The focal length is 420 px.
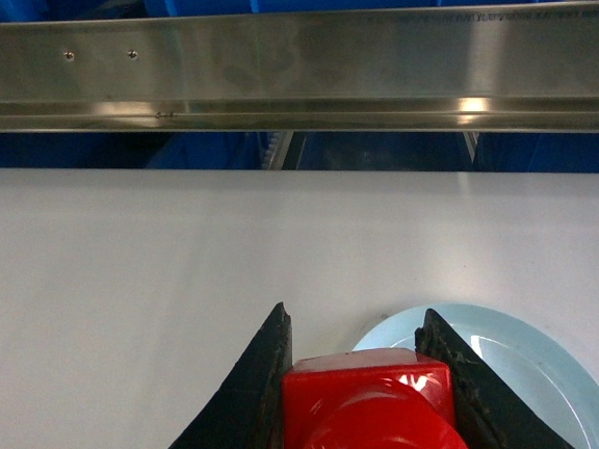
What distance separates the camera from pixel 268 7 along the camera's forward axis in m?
0.308

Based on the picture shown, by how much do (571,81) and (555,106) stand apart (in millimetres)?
23

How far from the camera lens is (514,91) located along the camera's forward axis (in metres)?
0.320

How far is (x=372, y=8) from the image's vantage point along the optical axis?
294 mm

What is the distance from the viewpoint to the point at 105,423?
0.989 ft

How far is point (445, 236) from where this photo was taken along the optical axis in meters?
0.380

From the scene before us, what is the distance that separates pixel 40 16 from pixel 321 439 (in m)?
0.425

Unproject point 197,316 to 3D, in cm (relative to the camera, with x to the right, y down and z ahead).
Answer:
(-8.6, 7.8, 35.2)

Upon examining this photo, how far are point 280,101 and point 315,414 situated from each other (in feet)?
1.032

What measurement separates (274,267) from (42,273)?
0.727 feet

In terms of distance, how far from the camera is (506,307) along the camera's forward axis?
0.326m

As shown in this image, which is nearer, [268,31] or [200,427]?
[200,427]

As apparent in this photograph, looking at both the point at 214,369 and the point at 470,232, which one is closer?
the point at 214,369

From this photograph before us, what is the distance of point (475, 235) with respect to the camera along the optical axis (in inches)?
14.88

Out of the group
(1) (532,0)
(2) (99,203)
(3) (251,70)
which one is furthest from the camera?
(2) (99,203)

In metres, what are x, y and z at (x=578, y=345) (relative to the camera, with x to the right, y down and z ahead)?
(0.208, 0.091, 0.299)

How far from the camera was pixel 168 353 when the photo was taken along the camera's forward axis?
0.332m
